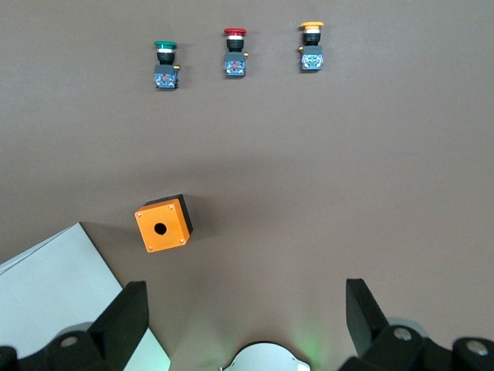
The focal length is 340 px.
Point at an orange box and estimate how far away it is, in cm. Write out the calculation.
Location: (163, 218)
Edge pixels: (157, 200), (170, 247)
Apparent size = √((170 - 157)² + (247 - 200)²) = 49 px
Physical size ≈ 8.6 cm
Depth = focal length · physical size / apparent size = 340 · 8.6 / 49 = 59.7 cm
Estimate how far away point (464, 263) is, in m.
0.666
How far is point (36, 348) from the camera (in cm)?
44.2
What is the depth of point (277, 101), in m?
0.605
